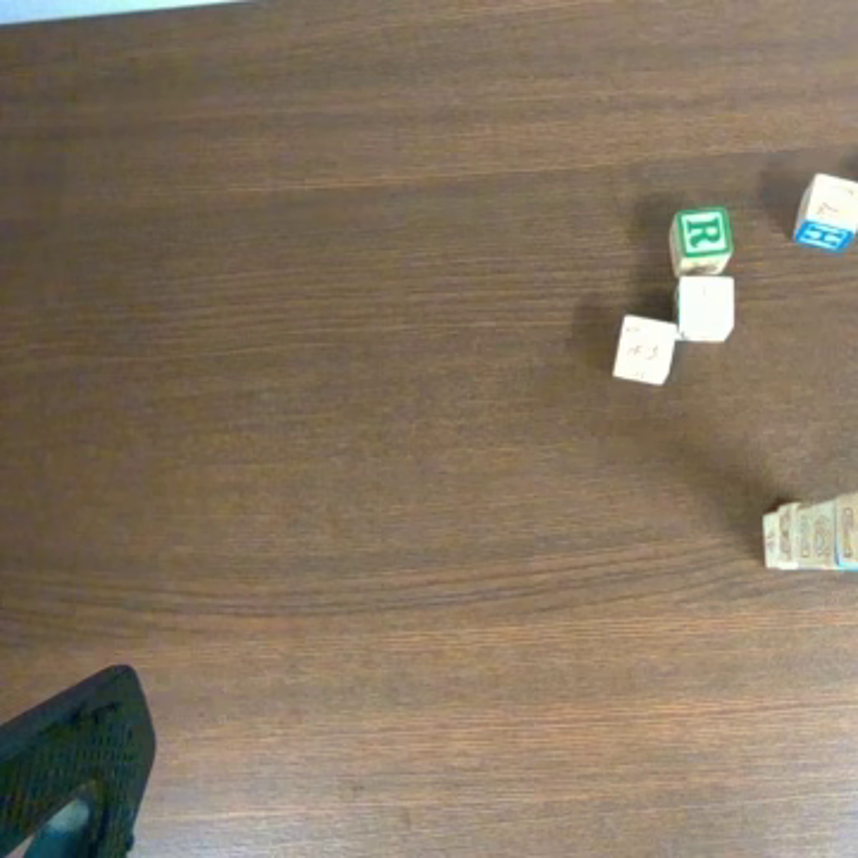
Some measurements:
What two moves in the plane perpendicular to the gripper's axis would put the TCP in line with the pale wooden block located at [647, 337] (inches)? 2.4 inches right, then 2.9 inches down
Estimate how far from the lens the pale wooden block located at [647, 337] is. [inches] 17.3 inches
